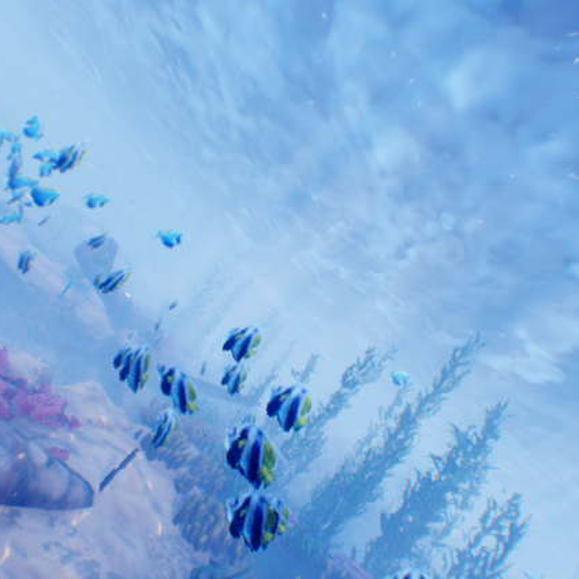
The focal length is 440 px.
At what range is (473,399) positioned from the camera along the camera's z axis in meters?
32.4

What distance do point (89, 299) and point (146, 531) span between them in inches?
553

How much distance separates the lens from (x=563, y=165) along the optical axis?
458 inches

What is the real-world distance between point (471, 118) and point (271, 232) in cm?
2489

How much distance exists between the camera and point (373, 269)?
26.5 meters

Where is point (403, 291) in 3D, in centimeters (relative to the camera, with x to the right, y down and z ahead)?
(656, 17, 2581)

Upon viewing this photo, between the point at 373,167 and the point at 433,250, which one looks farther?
the point at 433,250

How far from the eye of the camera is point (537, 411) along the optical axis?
2549 centimetres

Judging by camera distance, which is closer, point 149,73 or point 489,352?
point 489,352

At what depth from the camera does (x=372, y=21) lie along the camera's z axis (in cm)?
1236

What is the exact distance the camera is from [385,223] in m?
20.9

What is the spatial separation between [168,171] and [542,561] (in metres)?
87.2

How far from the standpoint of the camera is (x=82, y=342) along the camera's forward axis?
19341mm

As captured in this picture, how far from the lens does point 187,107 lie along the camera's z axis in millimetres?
27603

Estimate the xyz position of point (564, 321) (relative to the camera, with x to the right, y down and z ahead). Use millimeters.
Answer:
(10207, 1234, 16821)

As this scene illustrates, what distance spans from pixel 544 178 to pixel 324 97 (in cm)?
816

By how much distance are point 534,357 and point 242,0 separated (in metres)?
19.2

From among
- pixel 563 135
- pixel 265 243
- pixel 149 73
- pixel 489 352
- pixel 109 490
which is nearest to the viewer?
pixel 109 490

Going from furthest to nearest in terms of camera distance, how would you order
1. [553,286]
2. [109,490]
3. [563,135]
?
[553,286], [563,135], [109,490]

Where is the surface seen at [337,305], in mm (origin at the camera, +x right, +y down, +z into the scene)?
(4227, 1473, 39311)

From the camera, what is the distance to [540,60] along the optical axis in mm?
9999

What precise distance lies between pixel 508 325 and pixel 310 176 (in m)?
11.8

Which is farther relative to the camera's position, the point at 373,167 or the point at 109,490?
the point at 373,167
